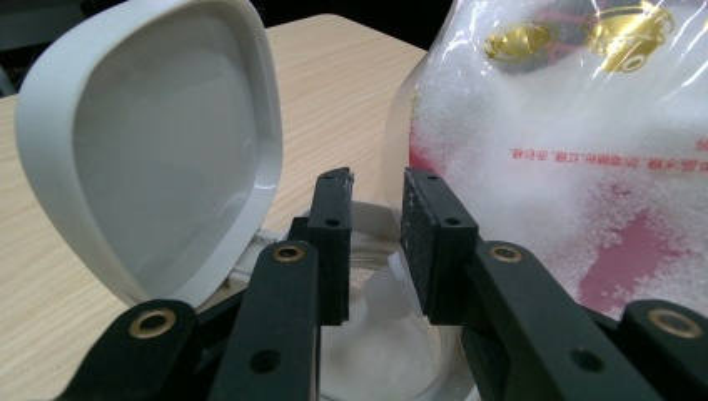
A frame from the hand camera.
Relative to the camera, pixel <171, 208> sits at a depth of 99 millimeters.
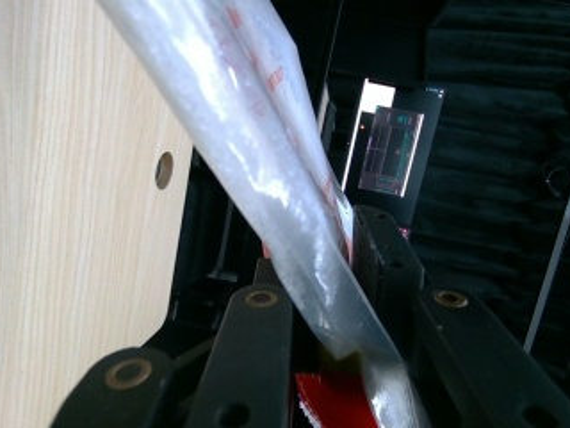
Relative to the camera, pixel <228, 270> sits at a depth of 1732 millimeters.
